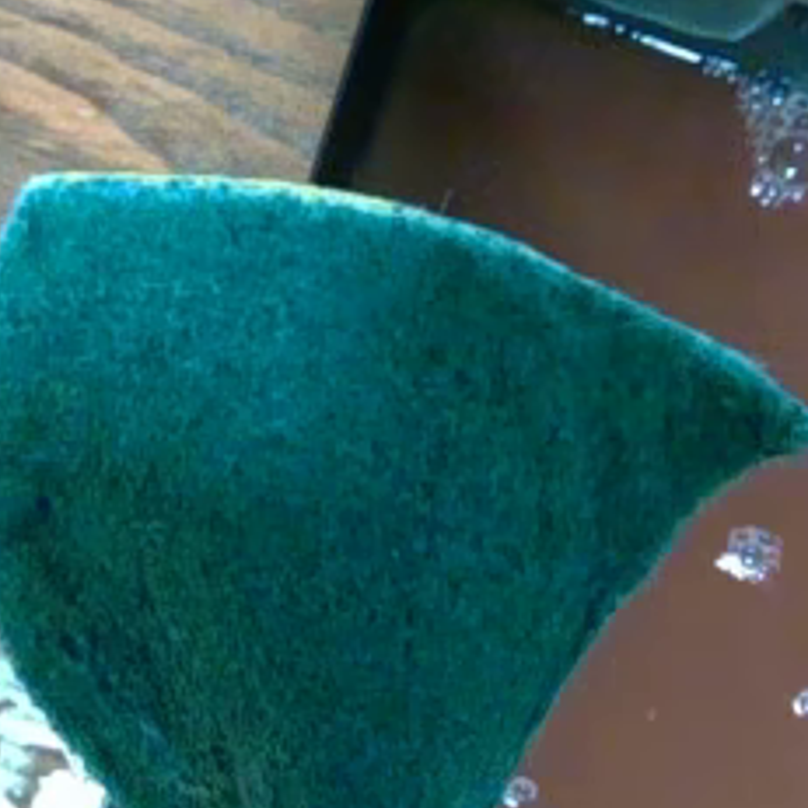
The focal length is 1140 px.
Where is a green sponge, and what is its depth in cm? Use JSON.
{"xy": [355, 445], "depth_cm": 8.8}
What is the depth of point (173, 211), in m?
0.095
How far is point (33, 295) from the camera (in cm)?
9.6
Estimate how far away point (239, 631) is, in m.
0.089
